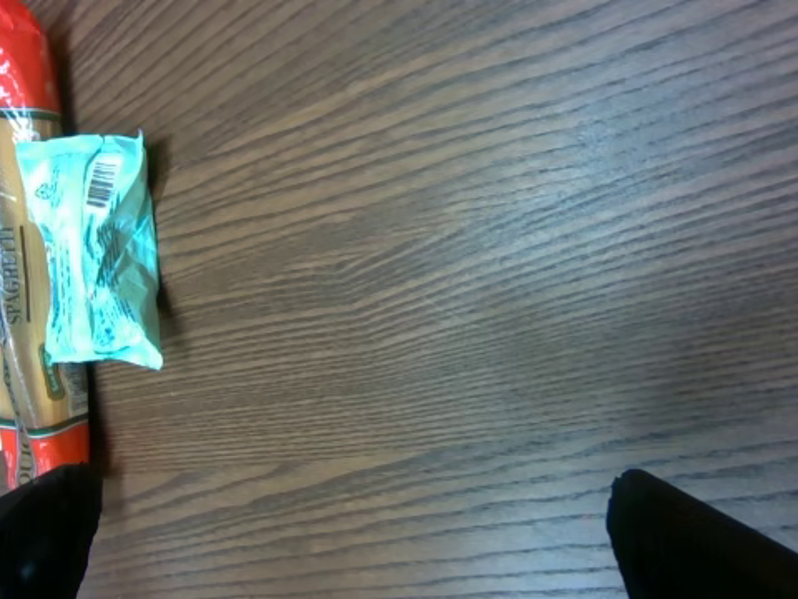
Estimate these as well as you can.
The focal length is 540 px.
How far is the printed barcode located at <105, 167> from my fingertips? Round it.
24 centimetres
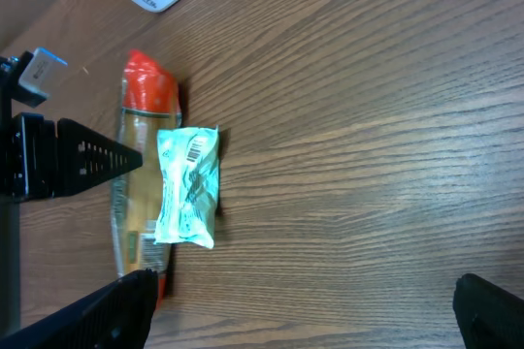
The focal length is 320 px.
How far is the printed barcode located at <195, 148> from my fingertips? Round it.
25 centimetres
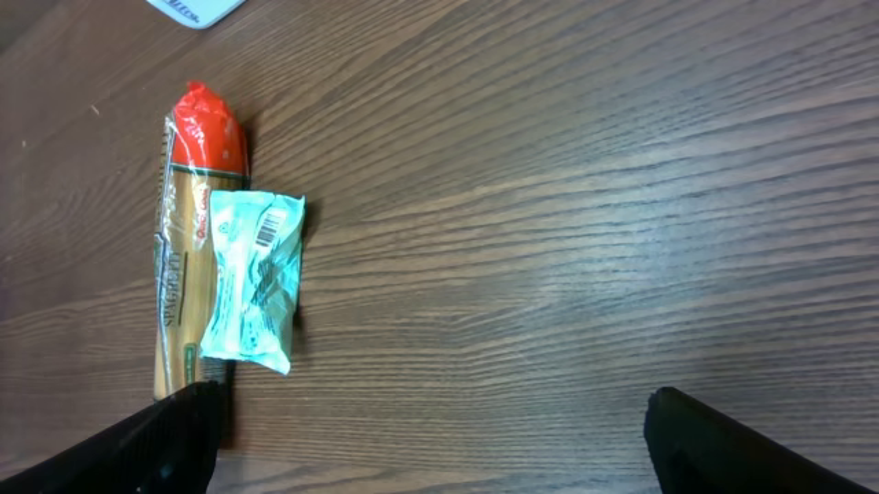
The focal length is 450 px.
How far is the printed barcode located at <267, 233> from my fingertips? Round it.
24 centimetres
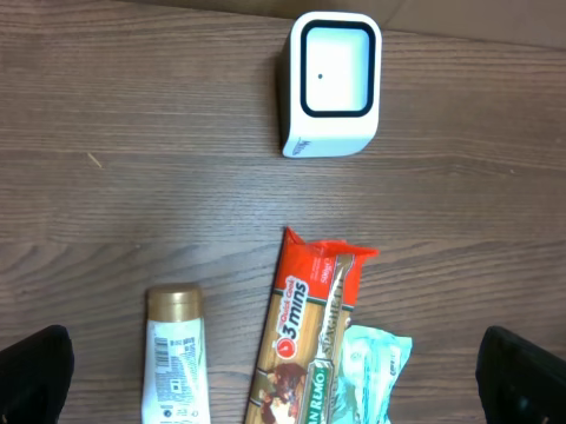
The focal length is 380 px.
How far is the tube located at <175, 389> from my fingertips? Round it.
28 centimetres
